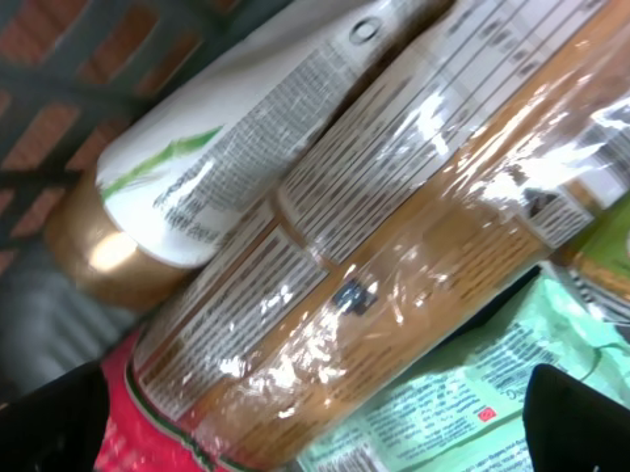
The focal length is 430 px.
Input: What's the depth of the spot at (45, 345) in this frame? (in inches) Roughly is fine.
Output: 8 inches
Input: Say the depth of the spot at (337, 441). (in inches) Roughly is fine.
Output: 7 inches
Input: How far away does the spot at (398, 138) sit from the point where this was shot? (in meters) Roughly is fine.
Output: 0.10 meters
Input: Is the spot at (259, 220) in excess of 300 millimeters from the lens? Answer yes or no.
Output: No
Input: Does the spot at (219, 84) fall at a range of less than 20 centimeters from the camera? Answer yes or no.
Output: Yes
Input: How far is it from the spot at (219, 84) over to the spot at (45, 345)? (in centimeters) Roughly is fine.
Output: 16 centimeters
